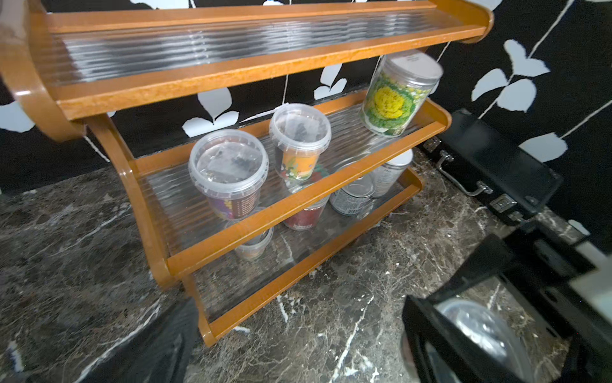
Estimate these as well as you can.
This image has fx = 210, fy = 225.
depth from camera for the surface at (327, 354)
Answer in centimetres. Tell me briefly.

Maybe 30.4 cm.

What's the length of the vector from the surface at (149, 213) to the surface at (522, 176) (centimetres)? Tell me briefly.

Approximately 73.2 cm.

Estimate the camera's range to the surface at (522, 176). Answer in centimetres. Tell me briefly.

That's 50.3 cm.

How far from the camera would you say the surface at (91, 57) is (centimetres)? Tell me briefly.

Close to 13.3 cm.

